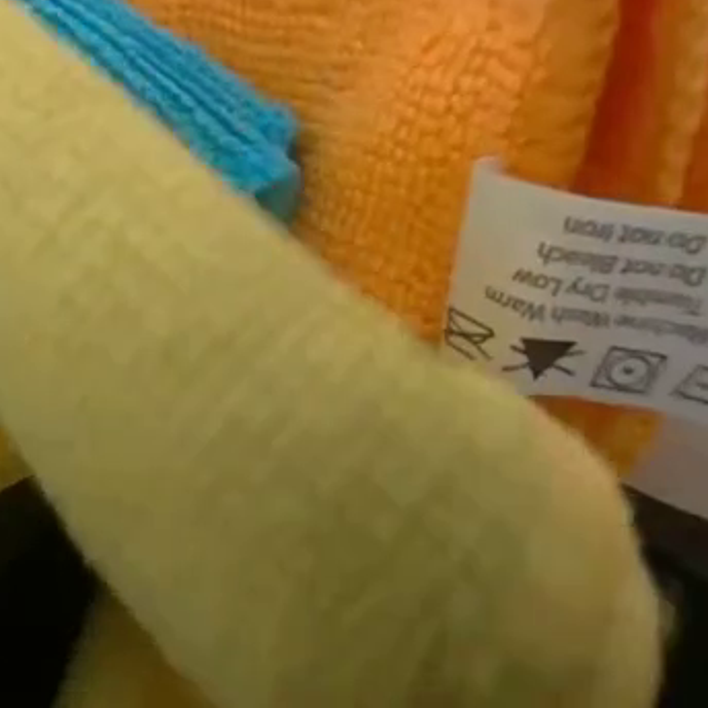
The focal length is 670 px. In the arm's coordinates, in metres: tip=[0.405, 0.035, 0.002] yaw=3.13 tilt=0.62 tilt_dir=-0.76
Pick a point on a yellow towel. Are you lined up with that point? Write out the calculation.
Yellow towel: at (112, 379)
Spot straight below the gripper: (322, 454)
Offset right in the image ≈ 0.000 m
Offset up in the image ≈ 0.012 m
Image right, in the arm's axes = (cos(yaw), sin(yaw)) = (cos(3.13), sin(3.13)) = (-1.000, 0.012)
Image up, in the arm's axes = (-sin(yaw), cos(yaw)) = (-0.012, -1.000)
Move = offset right × image right + offset up × image up = 0.000 × (-1.000, 0.012) + 0.012 × (-0.012, -1.000) = (0.000, -0.012) m
Goal = tip + move = (0.405, 0.035) + (0.000, -0.012) = (0.405, 0.023) m
Length of the move = √(0.000² + (-0.012)²) = 0.012 m
Lined up (within 0.02 m)? 0.012 < 0.02, so yes
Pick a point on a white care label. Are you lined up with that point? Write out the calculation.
White care label: at (626, 305)
Spot straight below the gripper: (322, 454)
Offset right in the image ≈ 0.044 m
Offset up in the image ≈ 0.021 m
Image right, in the arm's axes = (cos(yaw), sin(yaw)) = (cos(3.13), sin(3.13)) = (-1.000, 0.012)
Image up, in the arm's axes = (-sin(yaw), cos(yaw)) = (-0.012, -1.000)
Move = offset right × image right + offset up × image up = 0.044 × (-1.000, 0.012) + 0.021 × (-0.012, -1.000) = (-0.044, -0.020) m
Goal = tip + move = (0.405, 0.035) + (-0.044, -0.020) = (0.361, 0.015) m
Length of the move = √((-0.044)² + (-0.020)²) = 0.048 m
Lined up (within 0.02 m)? 0.048 ≥ 0.02, so no
